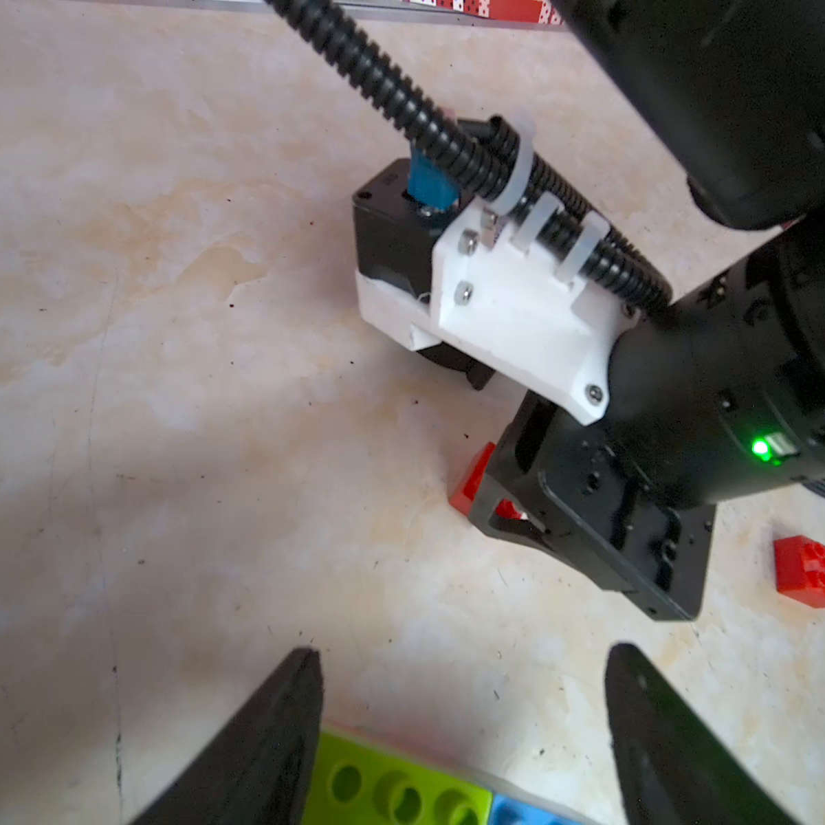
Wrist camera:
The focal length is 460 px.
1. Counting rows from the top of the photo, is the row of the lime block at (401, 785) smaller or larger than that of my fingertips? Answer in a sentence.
The row number is larger for the lime block at (401, 785).
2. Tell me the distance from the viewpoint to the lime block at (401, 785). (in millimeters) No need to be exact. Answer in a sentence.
The camera depth at the lime block at (401, 785) is 117 mm.
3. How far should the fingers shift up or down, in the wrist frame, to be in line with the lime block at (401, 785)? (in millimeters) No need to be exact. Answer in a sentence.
The up/down move of the end effector in its own frame that lines it up with the lime block at (401, 785) is 44 mm down.
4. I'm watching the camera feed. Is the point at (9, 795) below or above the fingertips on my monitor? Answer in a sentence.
In the photo, the point at (9, 795) is below the fingertips.
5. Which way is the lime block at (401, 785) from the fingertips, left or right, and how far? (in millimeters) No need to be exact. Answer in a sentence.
The left/right gap between the gripper fingers and the lime block at (401, 785) measures 15 mm left.
